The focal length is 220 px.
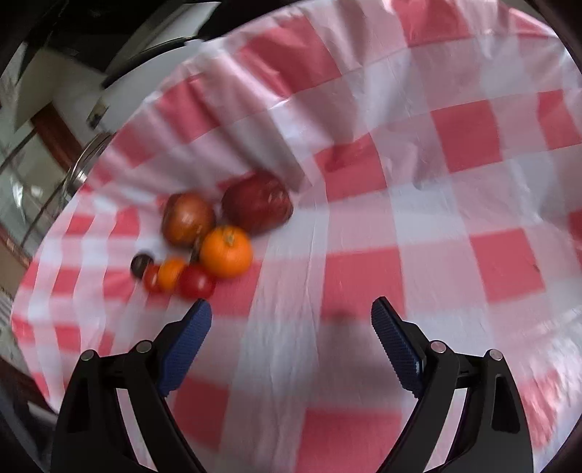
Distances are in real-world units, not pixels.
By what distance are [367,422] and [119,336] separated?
1.002 ft

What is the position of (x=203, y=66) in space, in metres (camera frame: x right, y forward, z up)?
(-0.065, 0.118, 0.129)

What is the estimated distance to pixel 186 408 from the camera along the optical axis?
127 mm

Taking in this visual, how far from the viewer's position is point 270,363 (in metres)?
0.133

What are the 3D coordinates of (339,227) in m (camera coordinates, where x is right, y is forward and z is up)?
(0.039, 0.184, 0.011)

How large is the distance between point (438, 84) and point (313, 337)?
0.202 m

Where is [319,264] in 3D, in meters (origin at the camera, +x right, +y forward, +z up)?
(0.020, 0.169, -0.018)

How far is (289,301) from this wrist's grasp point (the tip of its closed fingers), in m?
0.031

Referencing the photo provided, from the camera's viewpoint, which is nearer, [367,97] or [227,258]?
[367,97]

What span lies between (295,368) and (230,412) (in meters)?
0.059

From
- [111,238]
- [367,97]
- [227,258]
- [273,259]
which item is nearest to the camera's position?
[367,97]

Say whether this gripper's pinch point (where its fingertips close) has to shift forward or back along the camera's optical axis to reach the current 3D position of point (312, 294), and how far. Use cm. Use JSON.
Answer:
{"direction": "forward", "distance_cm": 2.6}

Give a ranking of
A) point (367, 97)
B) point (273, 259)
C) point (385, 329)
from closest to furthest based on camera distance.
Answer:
point (385, 329) < point (367, 97) < point (273, 259)

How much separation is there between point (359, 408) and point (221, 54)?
0.242 metres

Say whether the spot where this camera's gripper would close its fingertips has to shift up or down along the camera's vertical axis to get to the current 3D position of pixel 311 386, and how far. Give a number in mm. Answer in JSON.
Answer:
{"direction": "down", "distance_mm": 50}

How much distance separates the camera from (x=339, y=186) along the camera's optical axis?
19.8cm

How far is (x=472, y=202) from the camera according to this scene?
5.21 inches

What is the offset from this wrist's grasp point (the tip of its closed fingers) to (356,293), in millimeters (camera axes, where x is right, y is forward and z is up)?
(41, 13, 2)

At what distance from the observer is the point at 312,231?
19.3cm

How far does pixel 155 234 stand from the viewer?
0.943 ft

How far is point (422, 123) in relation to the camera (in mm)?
135

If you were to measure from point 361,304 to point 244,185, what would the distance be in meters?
0.132

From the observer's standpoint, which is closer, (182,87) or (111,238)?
(182,87)

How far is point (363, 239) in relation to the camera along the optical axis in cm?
16.6

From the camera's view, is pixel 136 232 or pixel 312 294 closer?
pixel 312 294

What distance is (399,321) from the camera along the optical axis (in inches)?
3.32

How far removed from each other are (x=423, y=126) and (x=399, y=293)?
128 mm
